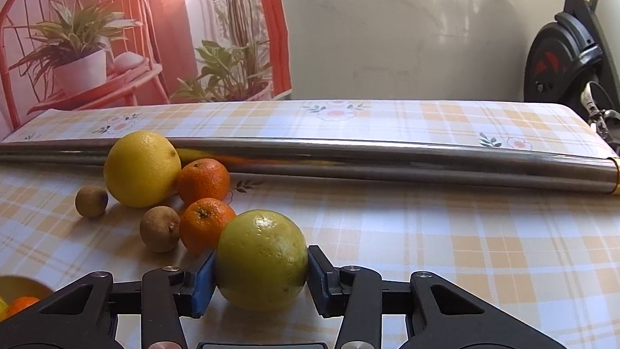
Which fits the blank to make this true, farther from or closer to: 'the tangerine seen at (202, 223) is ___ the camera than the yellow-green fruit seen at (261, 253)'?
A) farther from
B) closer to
A
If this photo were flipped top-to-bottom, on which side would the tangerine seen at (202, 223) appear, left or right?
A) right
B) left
B
